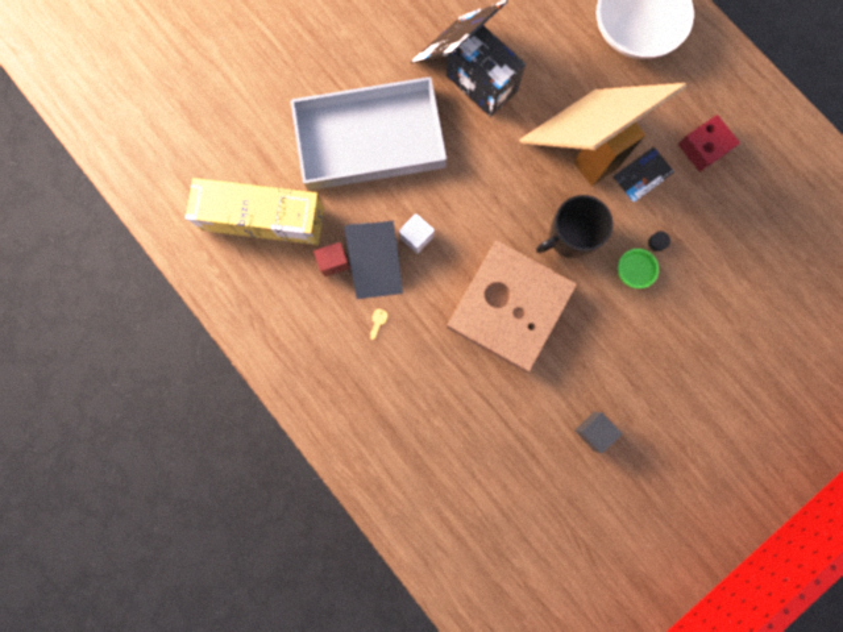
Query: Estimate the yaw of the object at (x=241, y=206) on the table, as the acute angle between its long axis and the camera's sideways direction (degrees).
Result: 7
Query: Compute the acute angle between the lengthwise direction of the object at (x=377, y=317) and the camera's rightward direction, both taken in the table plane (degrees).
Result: 69
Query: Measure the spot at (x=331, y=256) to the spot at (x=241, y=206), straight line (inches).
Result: 6
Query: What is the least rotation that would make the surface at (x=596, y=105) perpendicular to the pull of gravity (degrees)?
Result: 59
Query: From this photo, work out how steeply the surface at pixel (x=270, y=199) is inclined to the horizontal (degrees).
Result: 0
